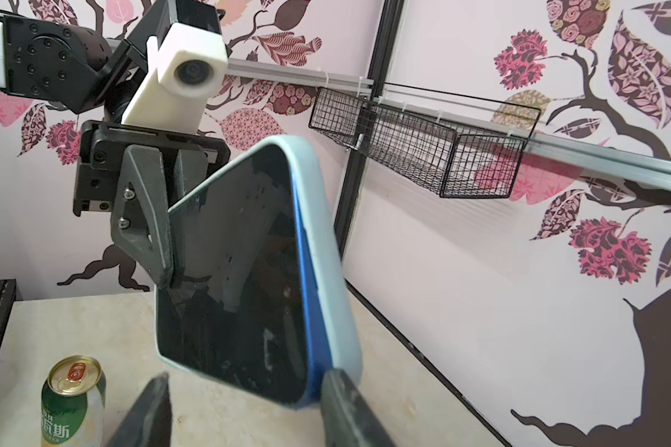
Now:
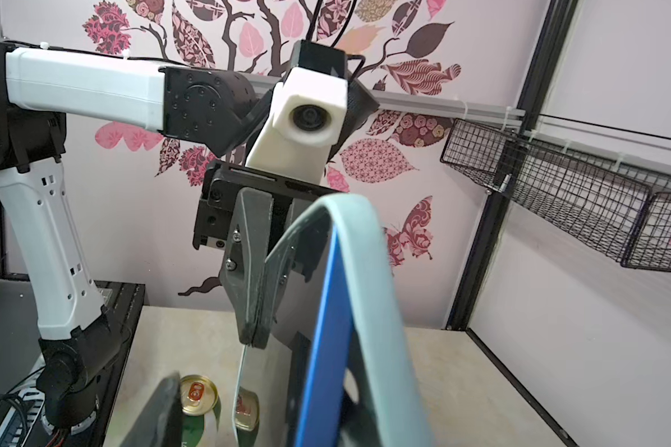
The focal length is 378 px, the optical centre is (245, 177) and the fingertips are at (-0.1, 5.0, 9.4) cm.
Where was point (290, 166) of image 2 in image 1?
[171, 119]
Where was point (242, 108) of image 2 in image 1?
[97, 62]
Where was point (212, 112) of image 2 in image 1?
[63, 65]
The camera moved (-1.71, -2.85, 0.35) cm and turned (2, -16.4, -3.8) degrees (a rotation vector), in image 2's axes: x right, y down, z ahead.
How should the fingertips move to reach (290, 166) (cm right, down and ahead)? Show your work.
Same point in image 1: (171, 119)
Lens distortion: small, but non-square pixels can throw off triangulation
Estimated depth ≈ 24.2 cm
Right of the camera = (x - centre x) · depth / focal length = (290 - 245) · 24.2 / 378 = 2.9 cm
Down from the camera = (y - centre y) · depth / focal length = (166 - 177) · 24.2 / 378 = -0.7 cm
From the fingertips = (right, down, depth) - fingertips = (2.9, -0.7, 24.2) - (-0.1, 5.0, 9.4) = (3.0, -5.7, 14.8) cm
If I closed now, would that point be between the fingertips? no
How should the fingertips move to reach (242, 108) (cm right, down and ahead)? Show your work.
Same point in image 1: (97, 62)
Lens distortion: small, but non-square pixels can throw off triangulation
Estimated depth ≈ 32.4 cm
Right of the camera ≈ -0.3 cm
Down from the camera ≈ -5.5 cm
From the fingertips = (right, down, depth) - fingertips = (-0.3, -5.5, 32.4) - (-0.1, 5.0, 9.4) = (-0.2, -10.5, 23.0) cm
If I closed now, would that point be between the fingertips? no
